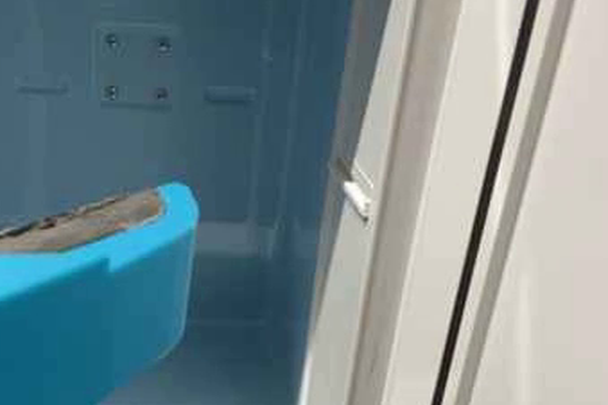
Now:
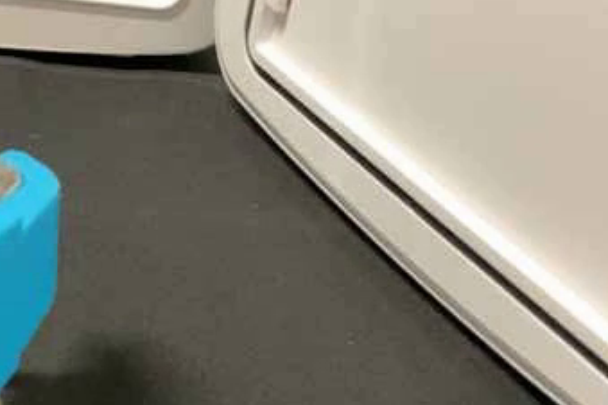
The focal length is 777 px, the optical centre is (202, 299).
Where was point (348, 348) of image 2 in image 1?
out of view
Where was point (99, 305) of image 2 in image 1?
out of view
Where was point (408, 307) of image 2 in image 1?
out of view
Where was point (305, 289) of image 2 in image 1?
out of view
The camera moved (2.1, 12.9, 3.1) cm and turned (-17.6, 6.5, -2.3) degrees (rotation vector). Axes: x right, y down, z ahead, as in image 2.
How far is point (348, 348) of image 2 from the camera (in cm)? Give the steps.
Match in image 1: out of view, so can't triangulate
Estimated depth ≈ 25.2 cm
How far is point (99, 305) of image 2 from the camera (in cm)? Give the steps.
Match in image 1: out of view, so can't triangulate
Estimated depth ≈ 25.1 cm
